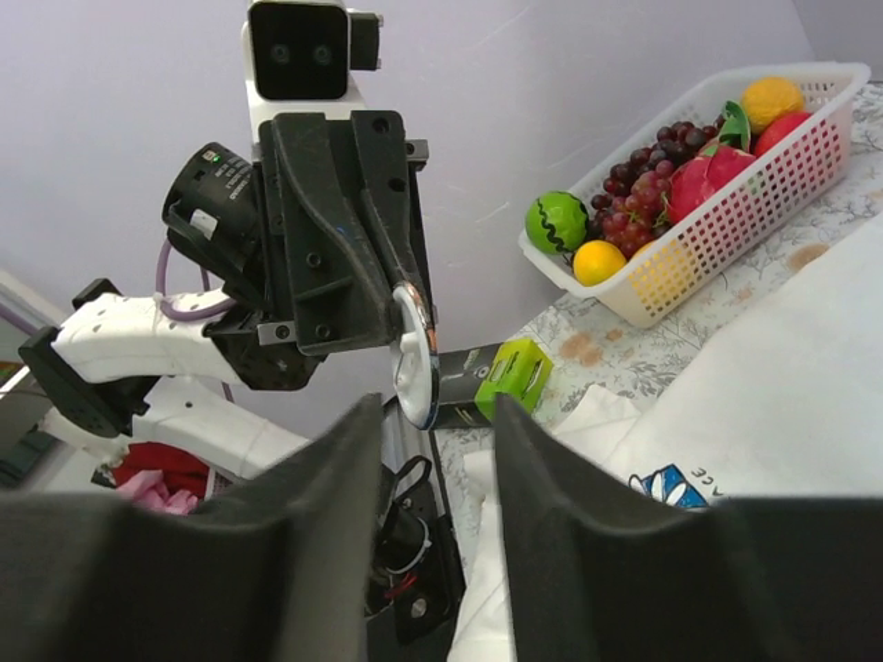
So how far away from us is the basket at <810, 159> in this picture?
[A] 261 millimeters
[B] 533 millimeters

B

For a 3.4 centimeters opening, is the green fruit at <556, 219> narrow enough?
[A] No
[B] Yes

A

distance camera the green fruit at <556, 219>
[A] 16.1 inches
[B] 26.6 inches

B

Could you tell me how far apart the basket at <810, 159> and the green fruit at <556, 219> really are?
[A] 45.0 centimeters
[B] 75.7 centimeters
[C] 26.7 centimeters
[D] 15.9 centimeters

C

